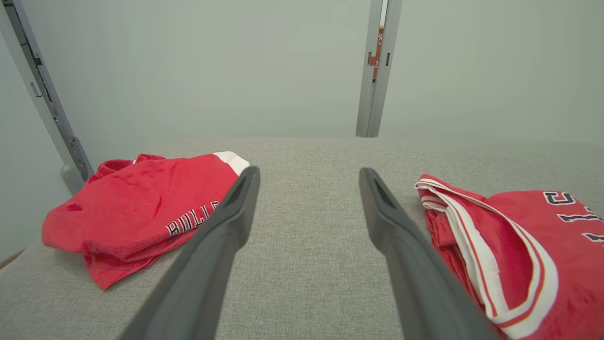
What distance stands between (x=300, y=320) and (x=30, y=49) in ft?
3.366

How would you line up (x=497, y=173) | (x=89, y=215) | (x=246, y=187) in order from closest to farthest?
(x=246, y=187)
(x=89, y=215)
(x=497, y=173)

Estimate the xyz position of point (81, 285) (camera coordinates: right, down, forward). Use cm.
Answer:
(-20.9, 11.0, 22.4)

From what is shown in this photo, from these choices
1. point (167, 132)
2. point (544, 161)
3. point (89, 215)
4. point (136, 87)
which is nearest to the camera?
point (89, 215)

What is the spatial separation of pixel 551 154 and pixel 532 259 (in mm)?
399

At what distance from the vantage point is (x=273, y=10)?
62.6 cm

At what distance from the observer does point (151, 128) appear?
0.796 m

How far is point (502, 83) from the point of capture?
0.729 m

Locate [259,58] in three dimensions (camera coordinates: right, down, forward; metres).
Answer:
(-0.121, -0.317, 0.689)

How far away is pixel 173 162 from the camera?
343mm

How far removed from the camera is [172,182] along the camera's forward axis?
12.71 inches

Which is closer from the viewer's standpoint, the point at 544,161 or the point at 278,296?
the point at 278,296

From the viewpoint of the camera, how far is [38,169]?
0.550m

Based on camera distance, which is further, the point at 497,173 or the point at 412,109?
the point at 412,109

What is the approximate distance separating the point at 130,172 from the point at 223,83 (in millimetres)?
490

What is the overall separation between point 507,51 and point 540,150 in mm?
390

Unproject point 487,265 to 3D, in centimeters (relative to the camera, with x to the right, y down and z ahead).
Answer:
(15.4, 7.9, 20.5)

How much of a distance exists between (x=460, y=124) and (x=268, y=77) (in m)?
0.632

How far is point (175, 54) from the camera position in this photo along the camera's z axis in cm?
67.9

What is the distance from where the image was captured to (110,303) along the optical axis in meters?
0.212

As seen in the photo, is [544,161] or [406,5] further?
[406,5]

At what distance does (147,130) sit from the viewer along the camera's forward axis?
0.800m

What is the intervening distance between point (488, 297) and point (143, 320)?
0.228 meters
